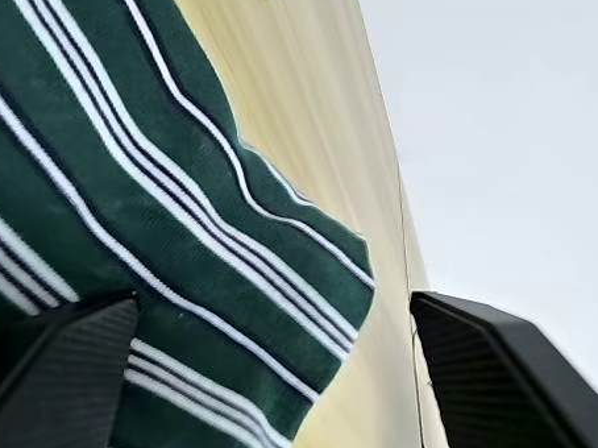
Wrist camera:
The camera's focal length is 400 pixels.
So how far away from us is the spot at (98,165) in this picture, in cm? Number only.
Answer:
11.0
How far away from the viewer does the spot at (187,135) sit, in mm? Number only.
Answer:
139
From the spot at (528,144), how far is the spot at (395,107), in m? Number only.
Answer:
0.210
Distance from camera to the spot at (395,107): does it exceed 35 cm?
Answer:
yes
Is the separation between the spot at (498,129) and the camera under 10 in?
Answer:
no
